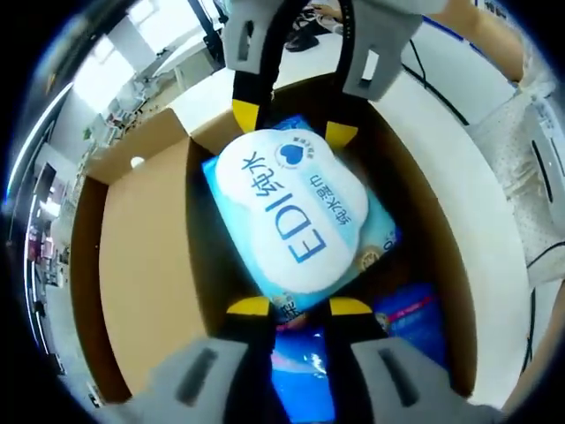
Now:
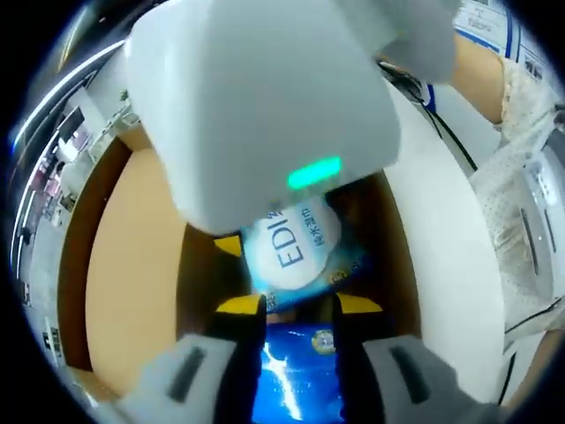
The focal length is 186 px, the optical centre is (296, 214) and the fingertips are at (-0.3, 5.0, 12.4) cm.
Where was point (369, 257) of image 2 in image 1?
[399, 230]
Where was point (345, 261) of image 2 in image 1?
[377, 239]
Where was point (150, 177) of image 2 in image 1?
[135, 199]
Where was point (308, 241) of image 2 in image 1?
[328, 219]
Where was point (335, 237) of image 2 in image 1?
[363, 209]
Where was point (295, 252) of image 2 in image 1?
[312, 238]
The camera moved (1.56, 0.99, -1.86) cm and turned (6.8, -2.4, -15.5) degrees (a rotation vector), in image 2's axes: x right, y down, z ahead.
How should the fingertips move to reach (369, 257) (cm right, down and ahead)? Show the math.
Match in image 1: (399, 230)
Lens distortion: too large to triangulate
Estimated depth ≈ 13.7 cm
Right of the camera ≈ 5.8 cm
Down from the camera ≈ 3.4 cm
Offset = (right, down, depth) − fingertips = (5.8, 3.4, 13.7) − (-0.3, 5.0, 12.4) = (6.1, -1.6, 1.3) cm
Between the fingers? no
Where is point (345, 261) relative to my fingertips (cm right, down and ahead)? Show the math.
Match in image 1: (377, 239)
Lens distortion: too large to triangulate
Estimated depth ≈ 13.3 cm
Right of the camera ≈ 3.7 cm
Down from the camera ≈ 3.6 cm
Offset = (right, down, depth) − fingertips = (3.7, 3.6, 13.3) − (-0.3, 5.0, 12.4) = (4.0, -1.4, 0.9) cm
Between the fingers? maybe
